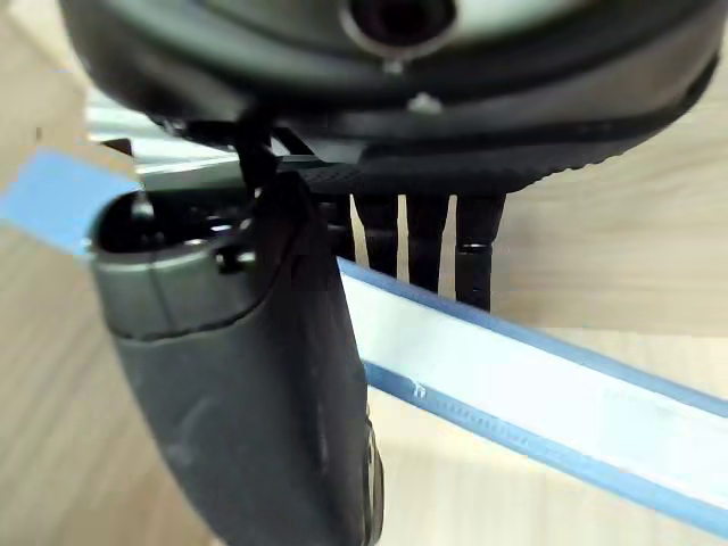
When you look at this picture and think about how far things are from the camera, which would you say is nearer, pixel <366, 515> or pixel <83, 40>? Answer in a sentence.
In the depth comparison of pixel <366, 515> and pixel <83, 40>, the closer one is pixel <83, 40>.
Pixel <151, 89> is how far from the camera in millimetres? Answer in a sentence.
Looking through the camera, pixel <151, 89> is about 46mm away.
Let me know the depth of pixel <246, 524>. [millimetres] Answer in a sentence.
The z-distance from the camera to pixel <246, 524> is 62mm.
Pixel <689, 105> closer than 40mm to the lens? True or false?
false
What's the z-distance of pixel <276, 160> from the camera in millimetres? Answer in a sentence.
Pixel <276, 160> has a depth from the camera of 65mm.
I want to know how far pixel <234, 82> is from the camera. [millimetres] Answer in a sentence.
In this image, the depth of pixel <234, 82> is roughly 45mm.
